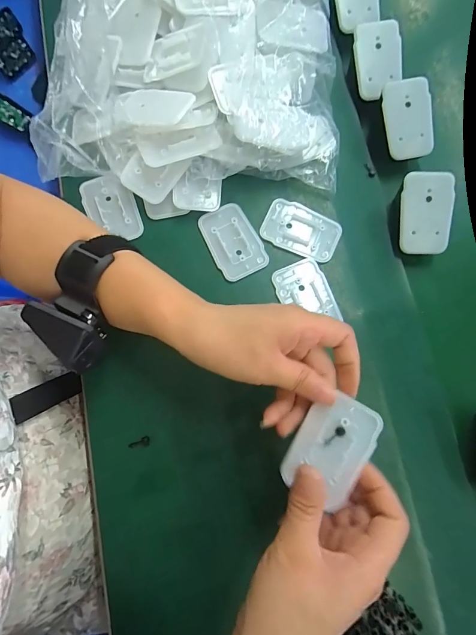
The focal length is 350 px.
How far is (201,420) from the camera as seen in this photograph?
290 mm

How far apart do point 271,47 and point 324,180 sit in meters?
0.122

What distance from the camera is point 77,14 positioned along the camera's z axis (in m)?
0.256

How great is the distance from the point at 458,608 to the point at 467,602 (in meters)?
0.014

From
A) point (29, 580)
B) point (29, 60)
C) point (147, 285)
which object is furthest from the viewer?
point (29, 60)

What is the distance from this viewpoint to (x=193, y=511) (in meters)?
0.280

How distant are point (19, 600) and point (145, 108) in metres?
0.427

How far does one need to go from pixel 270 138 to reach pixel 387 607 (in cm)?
37.5

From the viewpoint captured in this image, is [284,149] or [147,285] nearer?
[147,285]

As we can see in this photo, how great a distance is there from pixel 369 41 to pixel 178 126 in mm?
204

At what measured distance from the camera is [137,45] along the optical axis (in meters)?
0.321

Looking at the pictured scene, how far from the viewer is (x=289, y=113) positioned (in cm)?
28.6

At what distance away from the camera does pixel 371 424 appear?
0.228m

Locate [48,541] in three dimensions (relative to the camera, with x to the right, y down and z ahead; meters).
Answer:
(-0.158, 0.187, 0.290)

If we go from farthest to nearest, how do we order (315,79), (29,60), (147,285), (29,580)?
(29,60), (315,79), (29,580), (147,285)

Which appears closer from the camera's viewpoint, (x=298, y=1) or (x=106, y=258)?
(x=106, y=258)

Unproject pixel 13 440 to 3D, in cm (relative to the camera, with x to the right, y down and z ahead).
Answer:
(-15.0, 8.2, 23.1)

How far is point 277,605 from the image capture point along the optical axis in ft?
0.585

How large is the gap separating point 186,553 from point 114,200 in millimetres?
307

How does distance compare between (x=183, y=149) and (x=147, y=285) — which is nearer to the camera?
(x=147, y=285)

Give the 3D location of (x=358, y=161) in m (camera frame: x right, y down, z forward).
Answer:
(0.115, -0.149, 0.332)

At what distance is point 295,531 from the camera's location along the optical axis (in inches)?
7.72

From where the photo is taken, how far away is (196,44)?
295mm
